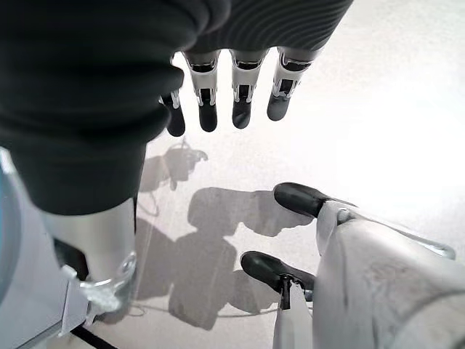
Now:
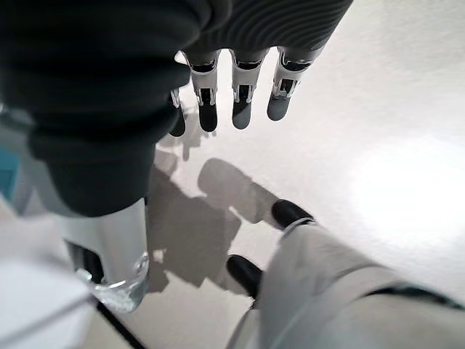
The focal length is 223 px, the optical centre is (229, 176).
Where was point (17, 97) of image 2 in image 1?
on the gripper
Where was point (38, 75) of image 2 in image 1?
on the gripper
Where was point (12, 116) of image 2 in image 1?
on the gripper
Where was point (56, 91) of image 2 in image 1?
on the gripper
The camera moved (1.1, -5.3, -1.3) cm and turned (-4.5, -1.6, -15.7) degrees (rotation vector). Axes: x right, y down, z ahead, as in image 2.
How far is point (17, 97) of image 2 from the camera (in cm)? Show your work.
In image 1: it moves with the camera, so can't triangulate
Estimated depth ~ 4.3 cm
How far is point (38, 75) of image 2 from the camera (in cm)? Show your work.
In image 1: it moves with the camera, so can't triangulate
Estimated depth ~ 4.1 cm
